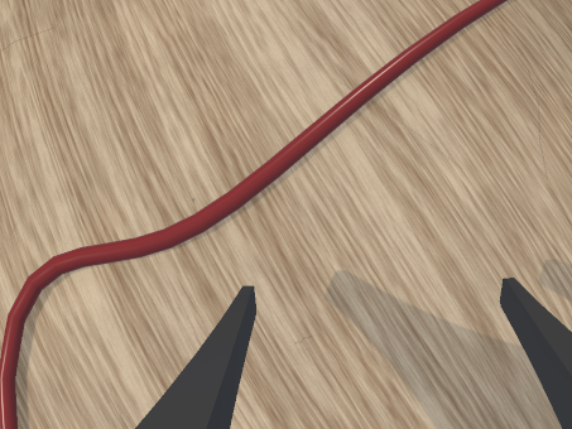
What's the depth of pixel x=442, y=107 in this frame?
16.2 cm, roughly.
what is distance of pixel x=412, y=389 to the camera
Pixel x=412, y=389 sits about 13.7 cm away.
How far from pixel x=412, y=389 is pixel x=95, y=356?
Estimated: 9.8 cm.
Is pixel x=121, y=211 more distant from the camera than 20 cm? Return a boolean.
false
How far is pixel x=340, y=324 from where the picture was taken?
I'd estimate 14.3 cm.
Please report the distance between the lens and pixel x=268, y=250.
Roughly 14.9 cm from the viewpoint.
